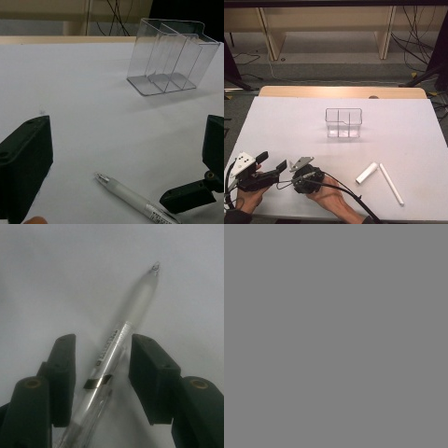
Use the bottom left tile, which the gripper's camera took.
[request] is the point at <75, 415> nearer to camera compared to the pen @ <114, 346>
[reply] Yes.
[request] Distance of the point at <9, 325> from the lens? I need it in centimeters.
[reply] About 11.8cm.
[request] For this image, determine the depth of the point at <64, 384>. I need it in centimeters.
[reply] About 6.7cm.
